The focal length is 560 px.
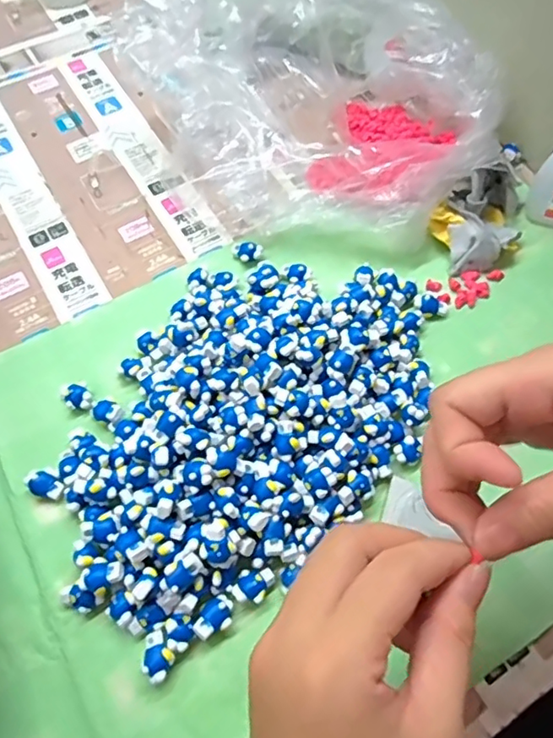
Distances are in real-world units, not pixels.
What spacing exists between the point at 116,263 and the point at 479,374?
28.4cm

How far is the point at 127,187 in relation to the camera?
1.412ft

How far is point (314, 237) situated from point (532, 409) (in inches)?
9.56

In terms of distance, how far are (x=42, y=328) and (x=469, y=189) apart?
1.023 ft

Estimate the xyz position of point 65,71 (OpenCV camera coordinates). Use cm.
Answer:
(-18.8, -26.5, 49.3)

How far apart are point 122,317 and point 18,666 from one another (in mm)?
206

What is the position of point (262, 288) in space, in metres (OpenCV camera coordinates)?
(-0.009, -0.053, 0.362)

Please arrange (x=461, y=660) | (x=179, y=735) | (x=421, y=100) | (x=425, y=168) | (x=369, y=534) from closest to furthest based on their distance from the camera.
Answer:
1. (x=461, y=660)
2. (x=369, y=534)
3. (x=179, y=735)
4. (x=425, y=168)
5. (x=421, y=100)

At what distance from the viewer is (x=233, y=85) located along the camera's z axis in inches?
16.28

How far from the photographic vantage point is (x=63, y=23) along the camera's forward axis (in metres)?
0.526

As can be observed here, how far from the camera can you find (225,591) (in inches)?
11.44

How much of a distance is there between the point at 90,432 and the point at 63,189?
0.682ft

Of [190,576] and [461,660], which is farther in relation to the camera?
[190,576]

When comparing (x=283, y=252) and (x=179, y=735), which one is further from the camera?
(x=283, y=252)

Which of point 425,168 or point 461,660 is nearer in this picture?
point 461,660

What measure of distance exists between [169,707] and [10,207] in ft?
1.161

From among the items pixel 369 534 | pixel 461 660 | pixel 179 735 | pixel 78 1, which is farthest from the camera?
pixel 78 1

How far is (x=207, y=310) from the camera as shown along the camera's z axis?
0.354 metres

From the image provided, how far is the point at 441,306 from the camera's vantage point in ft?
1.222

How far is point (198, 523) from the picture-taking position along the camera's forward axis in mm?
293

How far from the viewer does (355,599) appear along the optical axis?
17.6 cm

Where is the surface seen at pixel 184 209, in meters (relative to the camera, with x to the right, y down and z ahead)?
(-0.069, -0.120, 0.419)

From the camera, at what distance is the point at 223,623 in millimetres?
283
